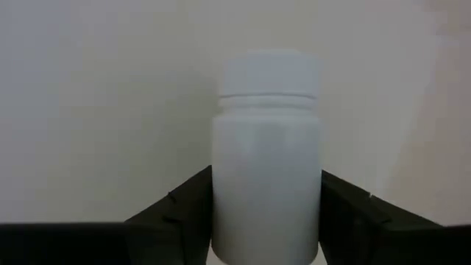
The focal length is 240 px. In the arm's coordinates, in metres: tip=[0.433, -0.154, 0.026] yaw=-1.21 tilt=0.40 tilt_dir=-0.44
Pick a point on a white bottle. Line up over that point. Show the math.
White bottle: pixel (268, 157)
Going straight down, the gripper lands at: (259, 173)
Offset right in the picture ≈ -0.011 m (measured parallel to the ground, though from here the point appears right of the landing spot)
Offset up in the picture ≈ 0.014 m
Picture right, in the arm's axes = (cos(yaw), sin(yaw)) = (cos(-1.21), sin(-1.21)) = (0.353, -0.936)
Picture up, in the arm's axes = (-sin(yaw), cos(yaw)) = (0.936, 0.353)
Move = offset right × picture right + offset up × picture up = -0.011 × (0.353, -0.936) + 0.014 × (0.936, 0.353) = (0.009, 0.015) m
Target = tip + move = (0.433, -0.154) + (0.009, 0.015) = (0.442, -0.139) m
Length of the move = √(0.009² + 0.015²) = 0.017 m
Lined up already (within 0.02 m)? 0.017 < 0.02, so yes
